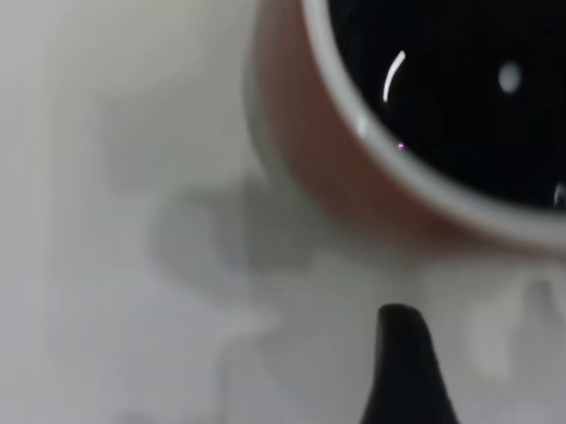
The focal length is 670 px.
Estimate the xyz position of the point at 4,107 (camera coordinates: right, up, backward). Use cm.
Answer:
(-7.7, 2.9, -18.8)

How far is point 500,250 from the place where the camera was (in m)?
0.192

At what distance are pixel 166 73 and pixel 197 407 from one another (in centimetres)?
9.5

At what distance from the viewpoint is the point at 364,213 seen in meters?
0.187

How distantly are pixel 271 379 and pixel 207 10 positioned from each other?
4.18 inches

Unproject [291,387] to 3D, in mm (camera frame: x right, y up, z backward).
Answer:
(3, -50, -191)

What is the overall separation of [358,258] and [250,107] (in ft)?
0.174

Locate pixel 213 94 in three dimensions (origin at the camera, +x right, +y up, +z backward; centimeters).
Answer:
(-2.0, 3.3, -18.9)

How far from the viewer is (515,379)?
0.193 meters

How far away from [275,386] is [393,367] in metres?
0.093

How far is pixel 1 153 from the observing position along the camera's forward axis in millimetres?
188

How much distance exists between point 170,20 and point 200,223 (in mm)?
58

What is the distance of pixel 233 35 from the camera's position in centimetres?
18.9

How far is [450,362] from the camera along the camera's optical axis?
0.630 ft

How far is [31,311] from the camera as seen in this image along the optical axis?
0.620 ft

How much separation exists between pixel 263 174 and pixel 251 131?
0.51 inches

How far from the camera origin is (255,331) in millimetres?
191

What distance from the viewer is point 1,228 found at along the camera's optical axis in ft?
0.618
